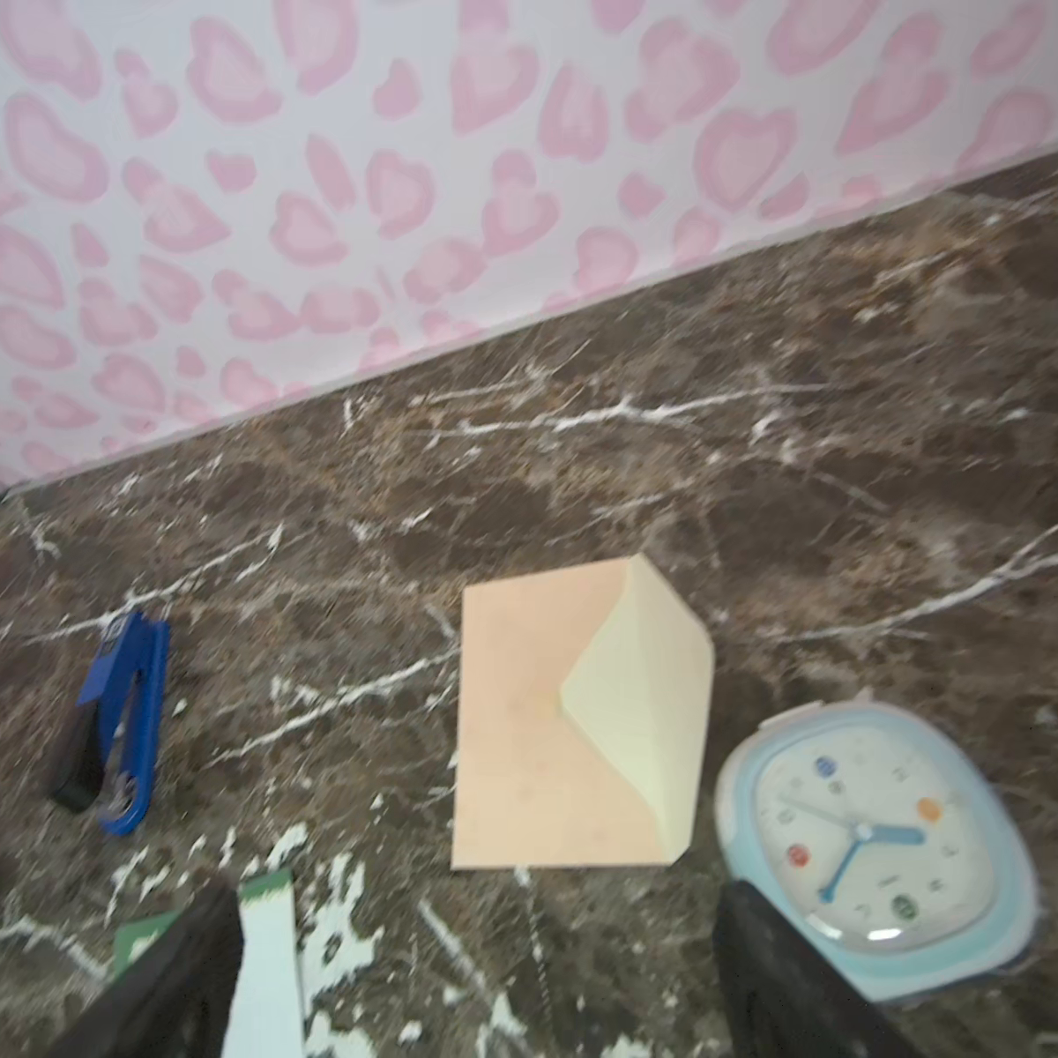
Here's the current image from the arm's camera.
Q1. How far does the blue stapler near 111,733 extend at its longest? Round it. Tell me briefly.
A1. Roughly 13 centimeters at its longest.

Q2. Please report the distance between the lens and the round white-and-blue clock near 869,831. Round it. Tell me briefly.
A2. Around 24 centimeters.

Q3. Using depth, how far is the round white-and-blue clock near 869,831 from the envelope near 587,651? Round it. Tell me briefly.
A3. 15 centimeters or so.

